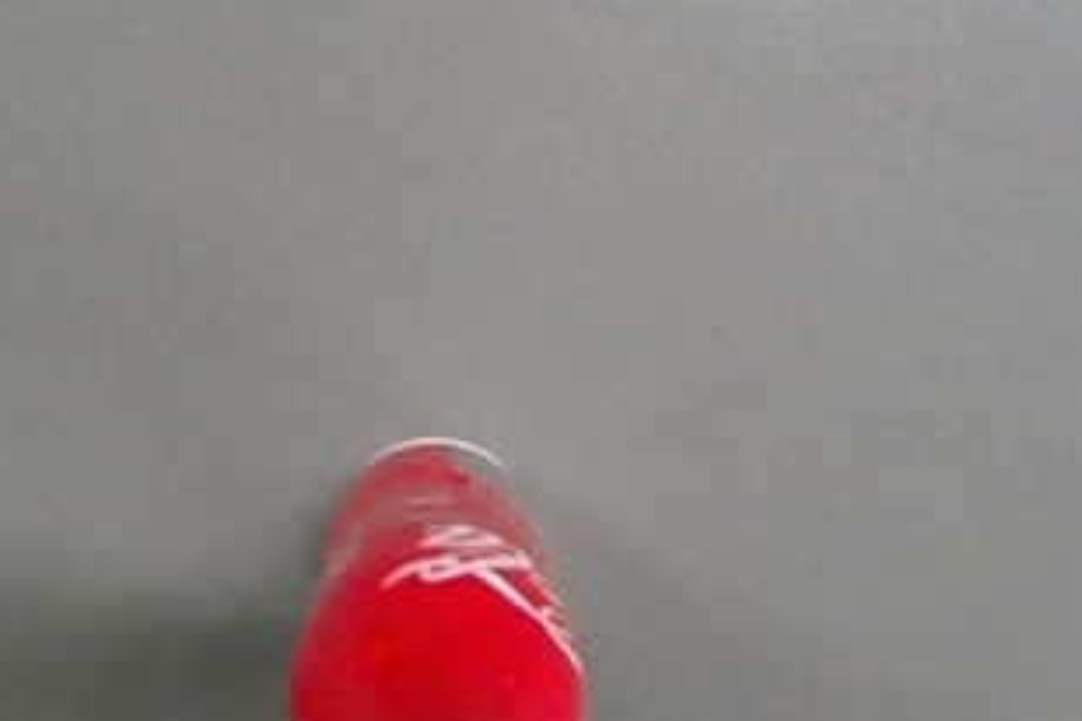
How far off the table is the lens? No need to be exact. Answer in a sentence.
The camera is at 0.33 m.

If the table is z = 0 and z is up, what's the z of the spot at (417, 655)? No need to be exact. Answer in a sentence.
It's 0.13 m up.

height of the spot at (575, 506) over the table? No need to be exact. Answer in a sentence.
It's 0.00 m up.

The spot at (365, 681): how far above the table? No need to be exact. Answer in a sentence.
It's 0.13 m up.

